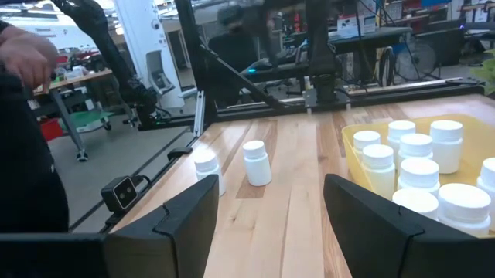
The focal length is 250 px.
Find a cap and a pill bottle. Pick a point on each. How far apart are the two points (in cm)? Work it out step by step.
Cap: pixel (445, 130), depth ~ 33.9 cm
Pill bottle: pixel (379, 166), depth ~ 31.1 cm
Gap in the image plane ~ 11.6 cm
Depth gap = 33.9 - 31.1 = 2.8 cm
Straight-line distance = sqrt(gap in the image plane**2 + depth gap**2) = sqrt(11.6**2 + 2.8**2) = 11.9 cm
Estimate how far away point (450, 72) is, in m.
3.342
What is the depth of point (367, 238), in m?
0.074
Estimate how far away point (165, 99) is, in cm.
350.5
